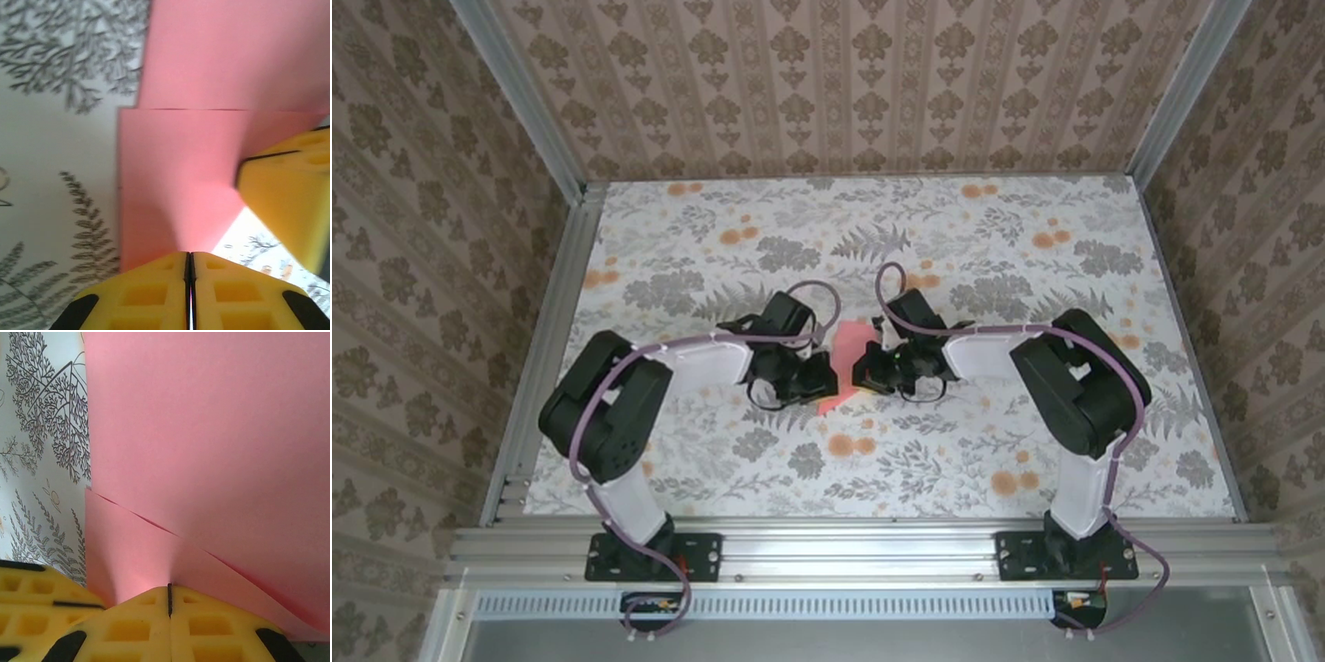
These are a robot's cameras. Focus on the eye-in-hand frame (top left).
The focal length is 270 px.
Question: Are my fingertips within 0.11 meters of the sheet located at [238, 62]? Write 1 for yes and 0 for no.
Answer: 1

